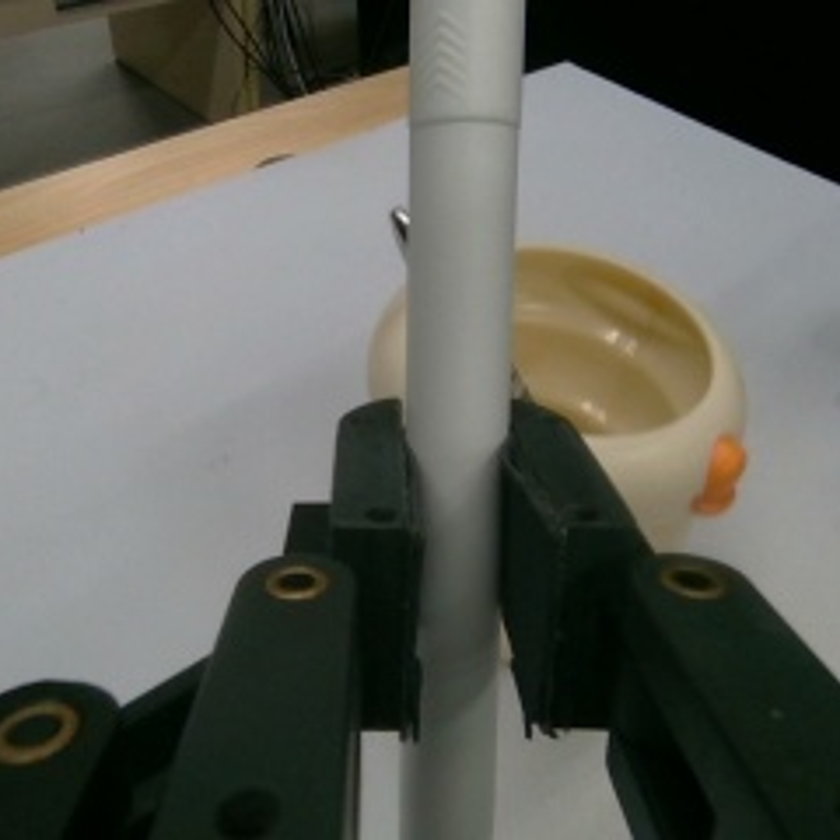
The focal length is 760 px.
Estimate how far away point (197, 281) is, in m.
0.369
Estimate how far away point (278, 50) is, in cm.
159.9
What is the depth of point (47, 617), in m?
0.244
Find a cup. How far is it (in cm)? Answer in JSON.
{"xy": [621, 358], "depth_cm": 23.8}
